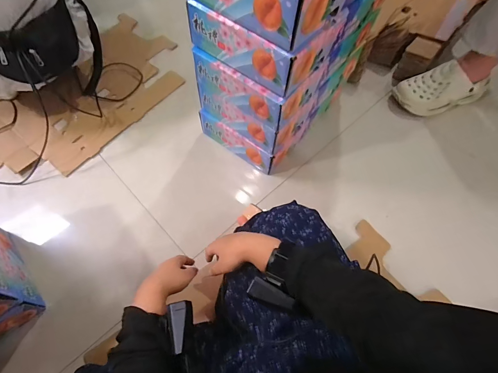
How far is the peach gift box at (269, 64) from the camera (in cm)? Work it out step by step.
Edge pixels: (186, 6), (373, 21)
Physical size ≈ 45.5 cm
Apparent size = √((373 - 186)² + (21 - 6)²) = 188 px
Focal length ≈ 290 px
Distance from the camera = focal length · physical size / apparent size = 290 · 45.5 / 188 = 70.2 cm
